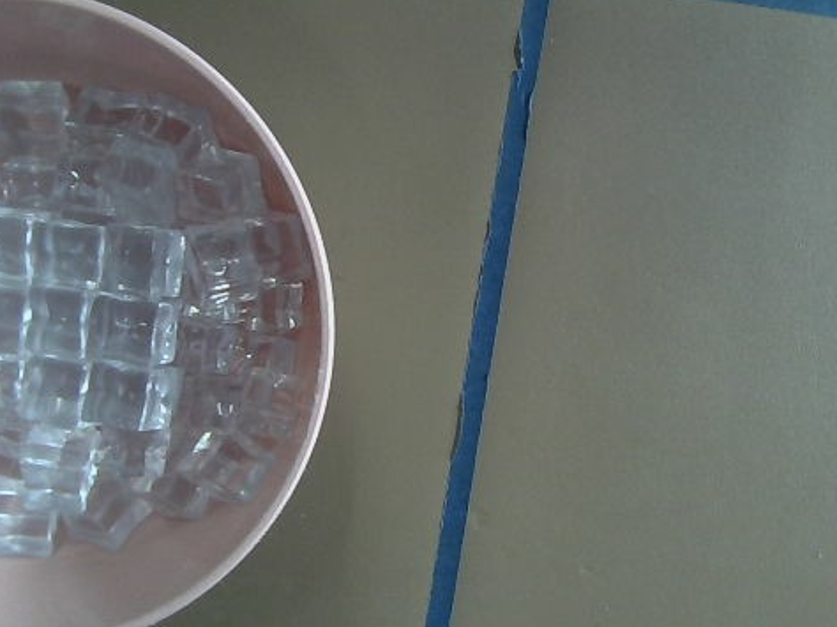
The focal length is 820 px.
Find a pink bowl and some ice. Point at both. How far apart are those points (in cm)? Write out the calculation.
Pink bowl: at (87, 596), depth ~ 27.7 cm
Ice: at (7, 532), depth ~ 29.0 cm
Offset in the image plane ~ 3.9 cm
Depth offset = 29.0 - 27.7 = 1.3 cm
Distance = sqrt(offset in the image plane**2 + depth offset**2) = sqrt(3.9**2 + 1.3**2) = 4.1 cm
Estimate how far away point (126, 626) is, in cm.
25.1
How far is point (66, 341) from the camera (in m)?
0.285
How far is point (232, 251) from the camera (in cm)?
28.5
